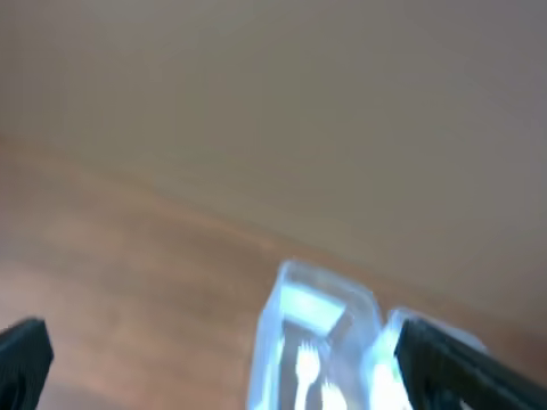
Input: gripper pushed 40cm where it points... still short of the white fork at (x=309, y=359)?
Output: no
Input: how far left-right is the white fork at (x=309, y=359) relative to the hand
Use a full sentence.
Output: With respect to the gripper tips, the lateral displacement of the white fork at (x=309, y=359) is 4.2in to the right.
